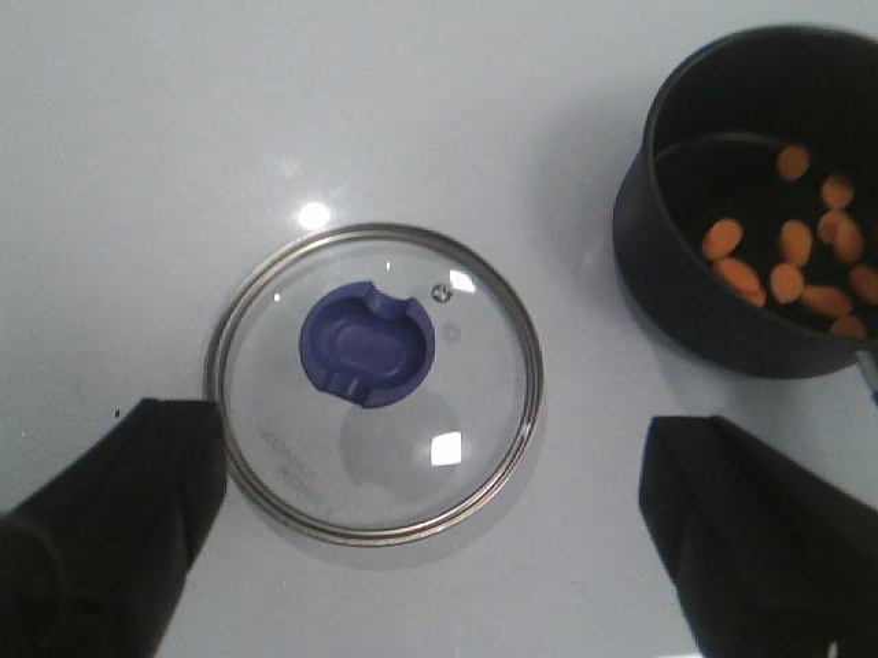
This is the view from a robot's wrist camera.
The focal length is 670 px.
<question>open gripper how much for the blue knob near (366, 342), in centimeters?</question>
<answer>6.0</answer>
